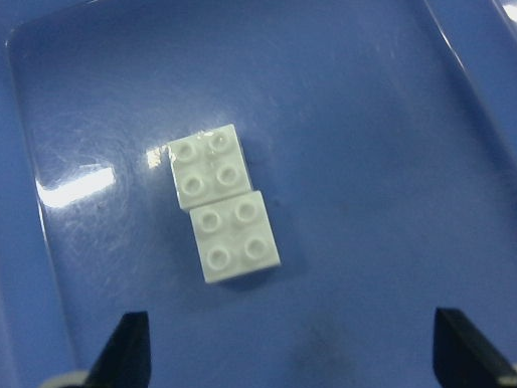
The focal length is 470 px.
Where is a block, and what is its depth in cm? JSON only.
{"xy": [233, 233], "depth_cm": 19.6}
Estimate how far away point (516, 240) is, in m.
0.20
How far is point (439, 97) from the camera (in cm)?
22.5
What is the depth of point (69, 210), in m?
0.23
